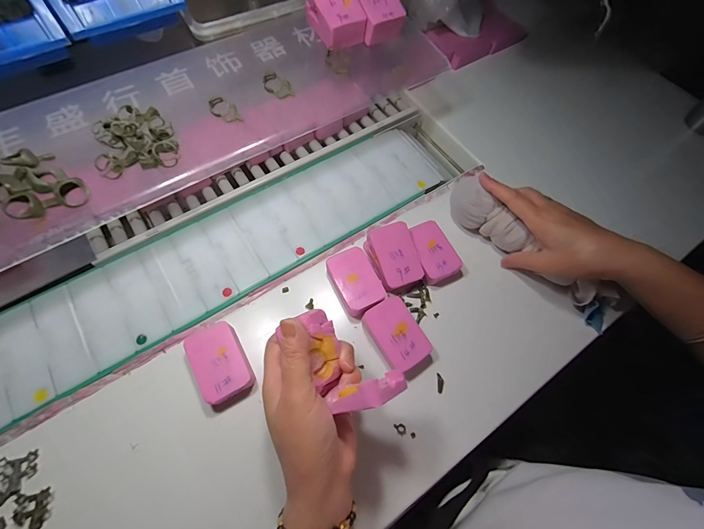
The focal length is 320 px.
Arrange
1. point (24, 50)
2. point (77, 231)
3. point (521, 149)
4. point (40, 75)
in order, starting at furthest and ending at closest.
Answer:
1. point (521, 149)
2. point (40, 75)
3. point (24, 50)
4. point (77, 231)

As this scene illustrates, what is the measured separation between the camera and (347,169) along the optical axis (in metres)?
0.442

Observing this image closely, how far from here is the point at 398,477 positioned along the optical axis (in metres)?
0.308

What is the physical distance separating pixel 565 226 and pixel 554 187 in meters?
0.820

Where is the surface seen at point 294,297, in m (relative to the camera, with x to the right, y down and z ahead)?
(-0.067, 0.038, 0.376)

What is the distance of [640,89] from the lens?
645 mm

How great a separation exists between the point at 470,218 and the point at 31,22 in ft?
1.646

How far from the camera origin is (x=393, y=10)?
0.390 meters

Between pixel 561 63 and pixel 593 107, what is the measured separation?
13.0 cm

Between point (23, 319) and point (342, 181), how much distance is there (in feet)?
1.265

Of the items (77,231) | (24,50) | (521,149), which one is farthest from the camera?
(521,149)

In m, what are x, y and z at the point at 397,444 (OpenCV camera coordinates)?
(0.045, 0.176, 0.317)

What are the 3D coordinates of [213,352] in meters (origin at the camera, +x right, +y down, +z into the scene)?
(-0.138, 0.088, 0.323)

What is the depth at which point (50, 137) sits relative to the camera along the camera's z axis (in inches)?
12.70

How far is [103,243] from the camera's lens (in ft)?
1.284

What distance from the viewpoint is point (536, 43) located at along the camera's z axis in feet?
2.603

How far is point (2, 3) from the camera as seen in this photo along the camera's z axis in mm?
358

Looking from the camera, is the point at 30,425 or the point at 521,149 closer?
the point at 30,425

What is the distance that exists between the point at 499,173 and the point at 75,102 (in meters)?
1.132

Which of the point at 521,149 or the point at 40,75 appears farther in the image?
the point at 521,149

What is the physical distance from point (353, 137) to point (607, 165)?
0.734m

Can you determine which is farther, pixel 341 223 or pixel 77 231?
pixel 341 223

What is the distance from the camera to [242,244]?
1.280ft
